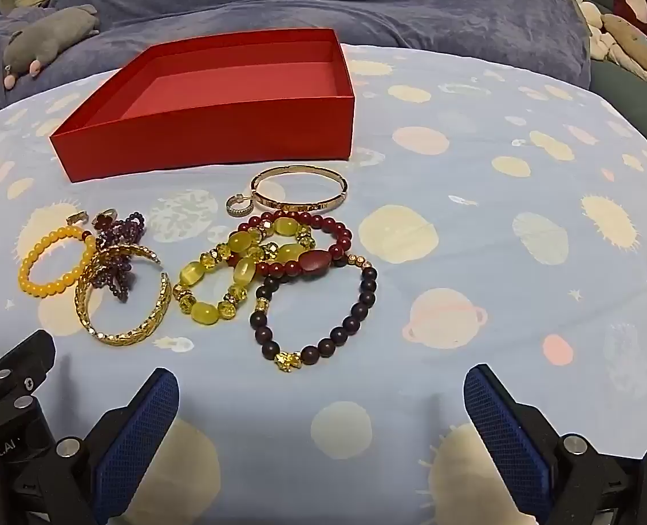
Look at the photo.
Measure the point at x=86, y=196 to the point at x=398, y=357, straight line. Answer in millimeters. 254 mm
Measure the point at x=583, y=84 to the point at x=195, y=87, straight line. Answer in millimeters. 1188 mm
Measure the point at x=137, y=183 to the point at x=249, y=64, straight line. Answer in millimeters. 253 mm
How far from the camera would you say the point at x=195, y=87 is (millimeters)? 358 mm
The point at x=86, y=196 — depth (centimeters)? 23.3 cm
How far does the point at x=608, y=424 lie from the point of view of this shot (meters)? 0.122 m
